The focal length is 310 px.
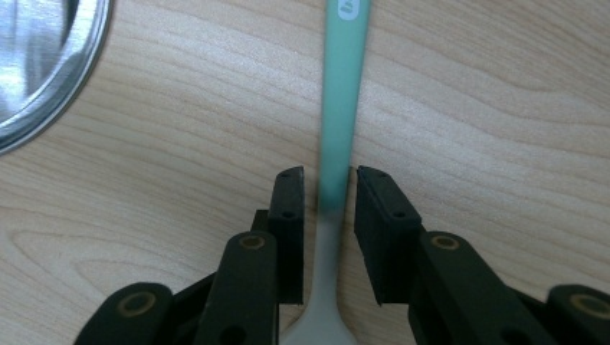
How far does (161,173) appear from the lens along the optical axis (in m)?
0.118

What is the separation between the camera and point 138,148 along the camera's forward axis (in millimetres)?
118

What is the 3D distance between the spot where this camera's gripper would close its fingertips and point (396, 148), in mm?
29

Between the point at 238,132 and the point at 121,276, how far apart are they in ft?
0.242

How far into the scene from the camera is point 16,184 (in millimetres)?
121

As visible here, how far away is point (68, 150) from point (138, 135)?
0.094 feet

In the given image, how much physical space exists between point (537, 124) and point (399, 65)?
54mm

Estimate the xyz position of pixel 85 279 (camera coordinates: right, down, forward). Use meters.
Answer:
(-0.087, 0.043, 0.123)

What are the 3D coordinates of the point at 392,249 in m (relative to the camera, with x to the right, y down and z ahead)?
(0.020, 0.018, 0.072)

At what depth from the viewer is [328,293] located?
106mm

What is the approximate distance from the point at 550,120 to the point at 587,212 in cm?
3.7

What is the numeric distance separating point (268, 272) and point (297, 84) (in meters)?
0.074

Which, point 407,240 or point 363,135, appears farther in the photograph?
point 363,135

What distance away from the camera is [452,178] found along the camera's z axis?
0.373 ft

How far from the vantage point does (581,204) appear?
0.113 m

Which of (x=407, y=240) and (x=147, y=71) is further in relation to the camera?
(x=147, y=71)

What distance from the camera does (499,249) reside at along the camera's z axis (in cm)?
11.5

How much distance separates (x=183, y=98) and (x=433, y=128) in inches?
3.62

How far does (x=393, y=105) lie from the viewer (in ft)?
0.368

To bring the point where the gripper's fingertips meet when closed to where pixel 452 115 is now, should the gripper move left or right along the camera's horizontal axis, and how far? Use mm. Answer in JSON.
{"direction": "right", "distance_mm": 44}

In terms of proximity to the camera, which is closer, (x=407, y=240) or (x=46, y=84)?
(x=407, y=240)

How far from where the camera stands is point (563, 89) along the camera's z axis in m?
0.109

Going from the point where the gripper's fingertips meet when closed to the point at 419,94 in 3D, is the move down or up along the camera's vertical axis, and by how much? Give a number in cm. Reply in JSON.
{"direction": "up", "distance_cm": 3.4}

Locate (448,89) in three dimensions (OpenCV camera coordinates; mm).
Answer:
(51, -29, 111)

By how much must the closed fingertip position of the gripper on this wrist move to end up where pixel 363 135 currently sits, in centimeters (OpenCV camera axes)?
(1.3, -2.0, 0.1)
